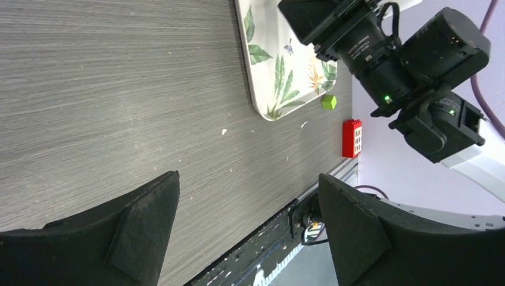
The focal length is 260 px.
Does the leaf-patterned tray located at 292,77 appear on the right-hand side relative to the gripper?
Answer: yes
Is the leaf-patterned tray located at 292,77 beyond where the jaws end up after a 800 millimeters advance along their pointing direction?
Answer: no
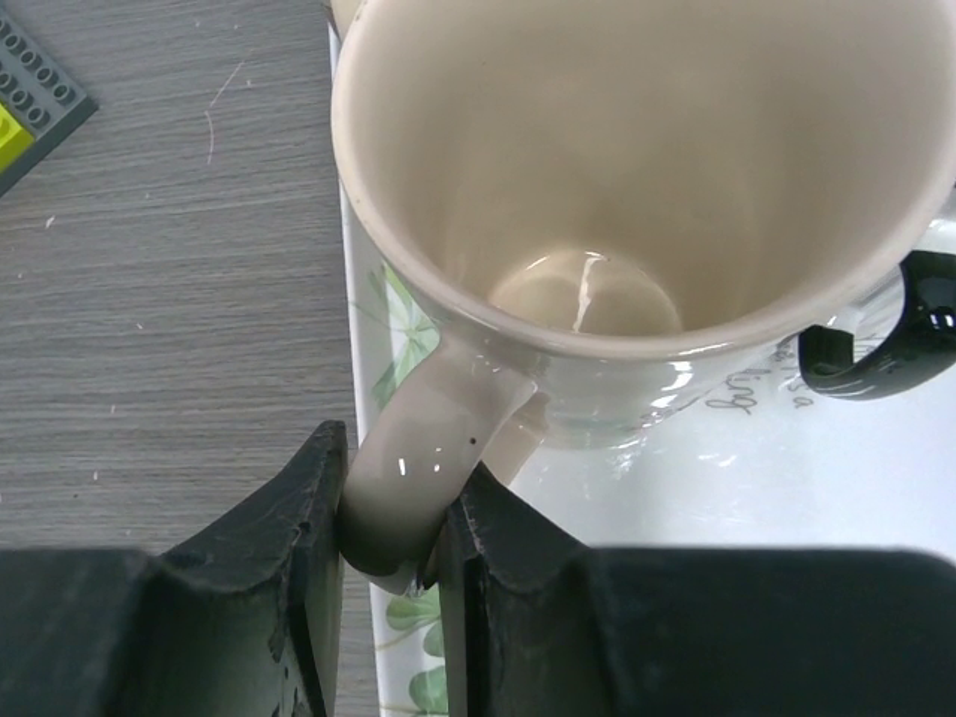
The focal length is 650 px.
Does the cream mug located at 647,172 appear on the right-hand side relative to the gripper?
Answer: yes
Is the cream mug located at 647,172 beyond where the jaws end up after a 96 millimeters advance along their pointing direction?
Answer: no
